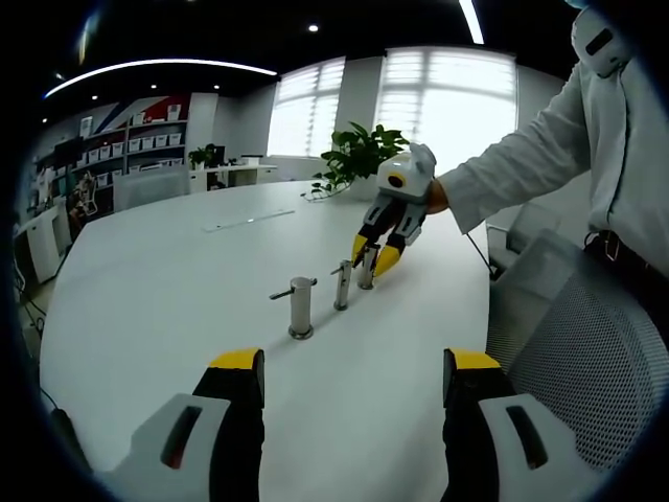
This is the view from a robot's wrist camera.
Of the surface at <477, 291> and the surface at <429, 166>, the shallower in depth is the surface at <429, 166>.
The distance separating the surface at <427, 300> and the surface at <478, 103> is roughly 261.4 centimeters.
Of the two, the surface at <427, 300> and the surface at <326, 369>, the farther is the surface at <427, 300>.
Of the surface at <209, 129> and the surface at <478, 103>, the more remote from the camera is the surface at <209, 129>.
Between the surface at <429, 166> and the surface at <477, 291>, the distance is 23.5 centimeters.
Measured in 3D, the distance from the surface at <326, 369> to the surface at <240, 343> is 9.1 centimeters.
